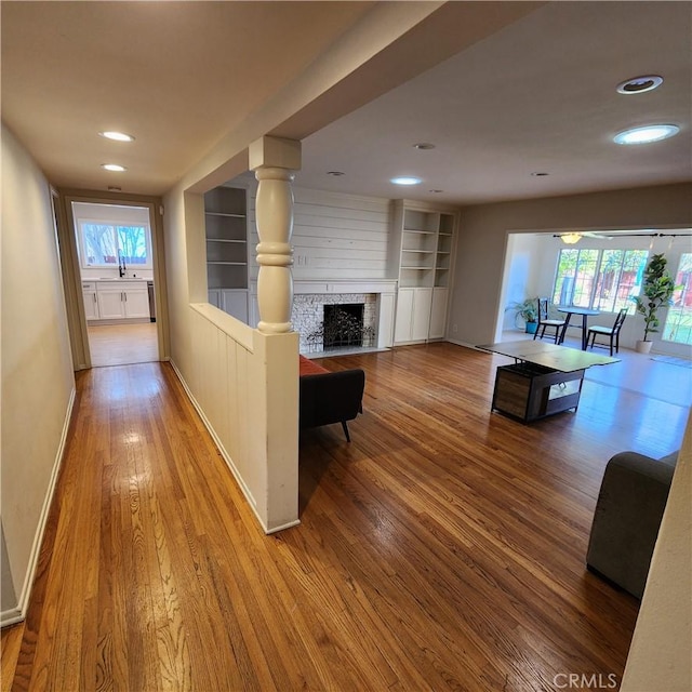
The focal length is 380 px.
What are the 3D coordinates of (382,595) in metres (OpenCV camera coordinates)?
(0.17, 1.16, 1.79)

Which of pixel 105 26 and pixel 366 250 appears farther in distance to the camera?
pixel 366 250

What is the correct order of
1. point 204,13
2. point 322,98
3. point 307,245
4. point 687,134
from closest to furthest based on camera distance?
point 204,13, point 322,98, point 687,134, point 307,245

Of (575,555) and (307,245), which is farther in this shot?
(307,245)

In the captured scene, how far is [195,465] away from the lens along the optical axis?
2.82m

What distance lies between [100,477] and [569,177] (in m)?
4.98

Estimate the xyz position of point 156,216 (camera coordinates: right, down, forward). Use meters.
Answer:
(-2.43, -1.65, 4.89)

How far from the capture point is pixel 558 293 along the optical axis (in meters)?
8.73

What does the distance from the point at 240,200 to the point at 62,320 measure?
2.55 m

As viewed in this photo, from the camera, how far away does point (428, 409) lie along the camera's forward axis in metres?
3.99

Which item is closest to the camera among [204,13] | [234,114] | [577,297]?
[204,13]

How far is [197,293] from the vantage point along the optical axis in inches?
149

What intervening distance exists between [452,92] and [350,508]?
8.02ft

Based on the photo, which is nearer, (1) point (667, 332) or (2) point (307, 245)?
(2) point (307, 245)

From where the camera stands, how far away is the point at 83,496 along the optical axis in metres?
2.42

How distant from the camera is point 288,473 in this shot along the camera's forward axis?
2.16m

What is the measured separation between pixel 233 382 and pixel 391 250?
14.9 feet

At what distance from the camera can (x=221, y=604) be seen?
5.61 ft

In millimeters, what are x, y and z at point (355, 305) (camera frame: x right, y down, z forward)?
(151, -668, 6297)

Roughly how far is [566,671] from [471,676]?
37 cm

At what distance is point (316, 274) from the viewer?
227 inches

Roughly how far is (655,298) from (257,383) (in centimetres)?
762

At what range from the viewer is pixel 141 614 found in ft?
5.39
